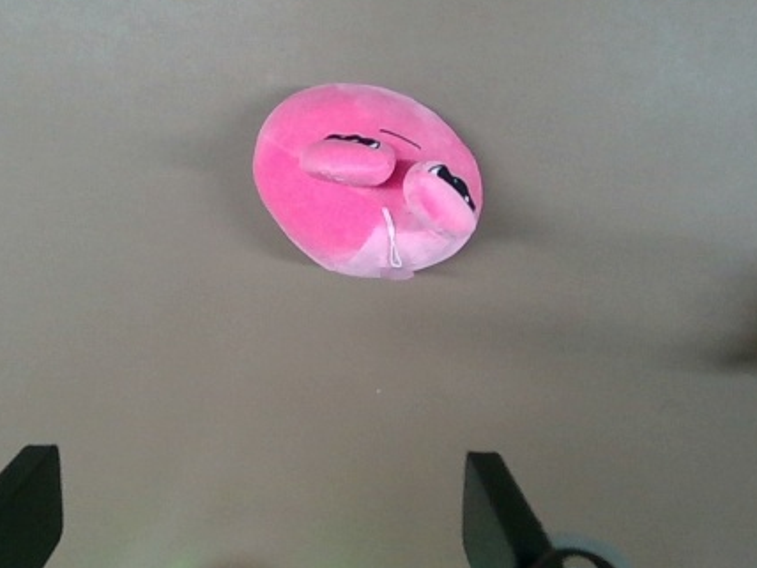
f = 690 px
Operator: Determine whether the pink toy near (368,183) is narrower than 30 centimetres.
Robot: yes
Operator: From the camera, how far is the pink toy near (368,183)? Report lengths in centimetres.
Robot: The camera is 44.8 centimetres from the pink toy near (368,183).
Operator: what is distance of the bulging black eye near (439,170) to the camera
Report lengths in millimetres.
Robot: Estimated at 460 millimetres.
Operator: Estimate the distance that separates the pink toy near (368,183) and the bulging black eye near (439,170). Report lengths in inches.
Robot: roughly 2.0 inches
